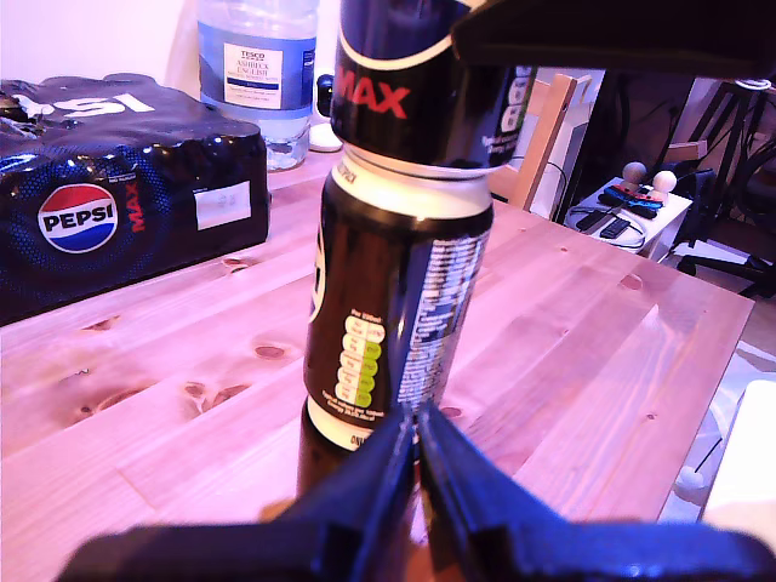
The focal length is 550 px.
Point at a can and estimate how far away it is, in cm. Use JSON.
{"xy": [403, 239], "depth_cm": 18.0}
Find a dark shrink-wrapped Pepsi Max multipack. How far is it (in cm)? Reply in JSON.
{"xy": [130, 182], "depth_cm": 46.0}
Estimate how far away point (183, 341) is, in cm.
44.5
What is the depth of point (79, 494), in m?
0.319
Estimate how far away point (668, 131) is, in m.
2.522
